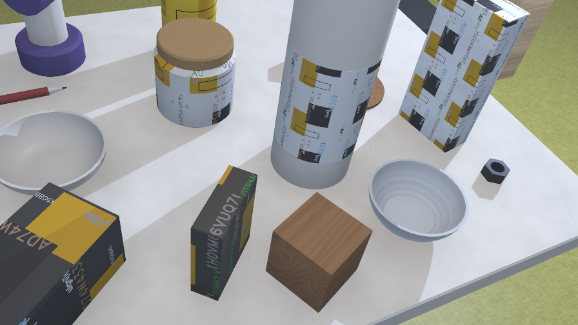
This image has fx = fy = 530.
Query: Depth estimate for the jar seen at <194, 71>, please.
a) 0.547 m
b) 0.290 m
c) 1.031 m
Result: a
Query: The cube seen at <317, 250> nearer to the lens than the spot at <268, 196>?
a) No
b) Yes
Result: b
Query: How much more depth does the spot at <37, 49> have than the spot at <117, 265>?
a) 0.101 m
b) 0.149 m
Result: b
Query: What distance is the bowl seen at <417, 200> from the camera at?
a) 0.291 m
b) 0.567 m
c) 1.106 m
Result: b
